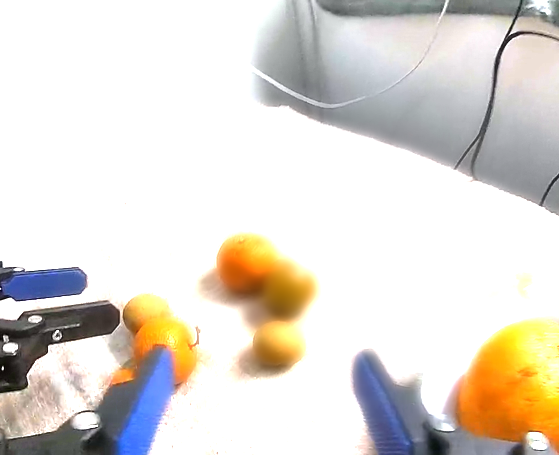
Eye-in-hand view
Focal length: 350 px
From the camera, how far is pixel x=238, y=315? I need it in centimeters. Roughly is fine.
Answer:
21 centimeters.
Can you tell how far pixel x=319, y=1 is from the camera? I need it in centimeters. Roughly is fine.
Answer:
43 centimeters.
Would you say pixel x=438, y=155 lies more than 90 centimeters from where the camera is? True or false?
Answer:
False.
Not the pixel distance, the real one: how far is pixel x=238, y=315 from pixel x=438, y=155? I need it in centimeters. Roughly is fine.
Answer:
38 centimeters.
